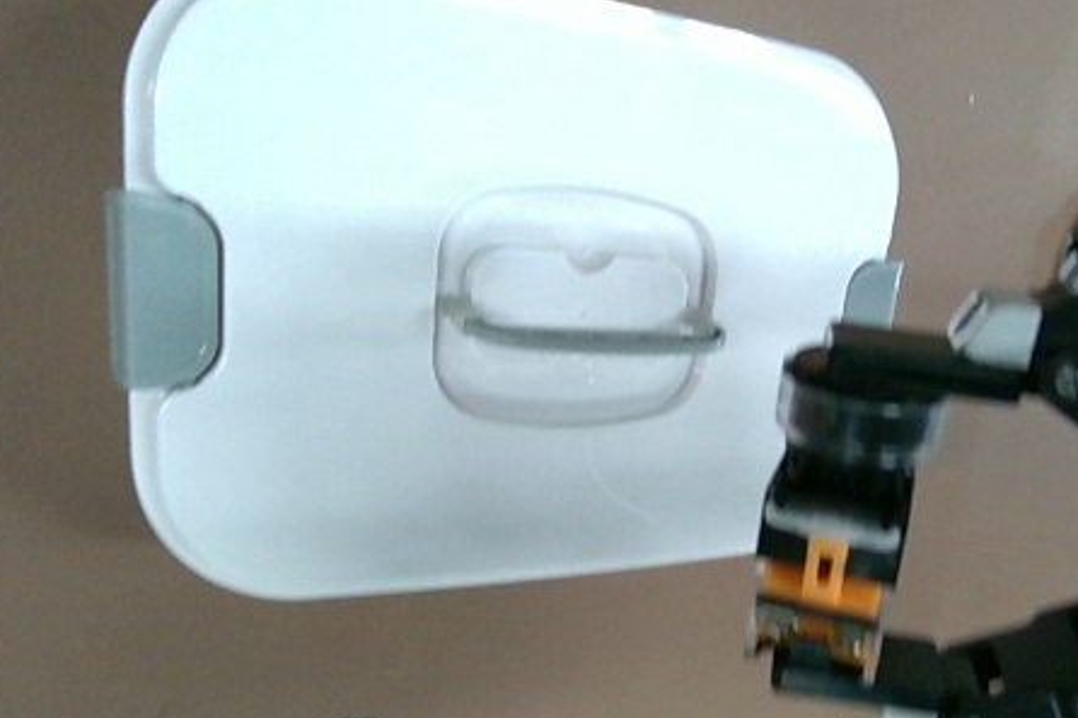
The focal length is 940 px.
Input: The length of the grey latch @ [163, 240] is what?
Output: Around 0.064 meters.
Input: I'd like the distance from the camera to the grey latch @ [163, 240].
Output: Around 0.308 meters.
